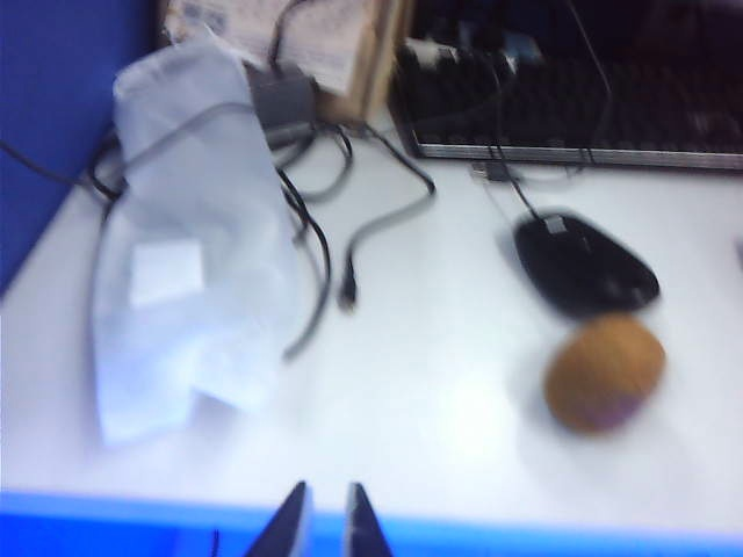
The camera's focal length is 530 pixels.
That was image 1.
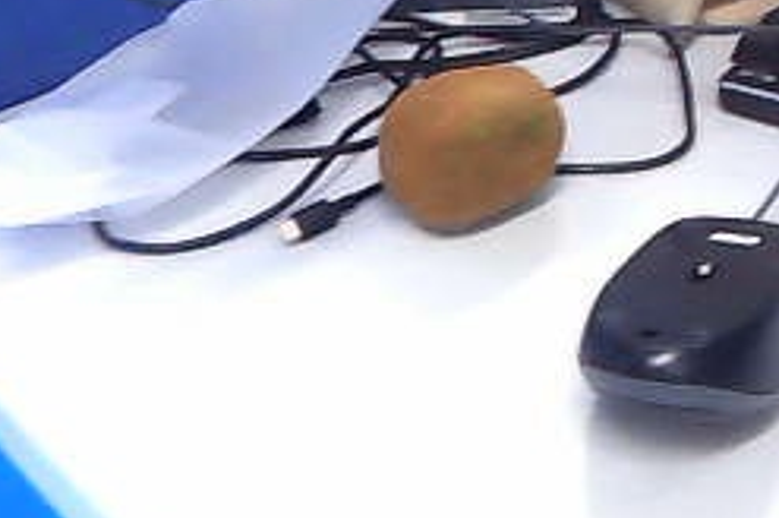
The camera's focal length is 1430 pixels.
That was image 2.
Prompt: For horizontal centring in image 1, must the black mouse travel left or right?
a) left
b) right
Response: a) left

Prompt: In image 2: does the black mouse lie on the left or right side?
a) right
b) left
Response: a) right

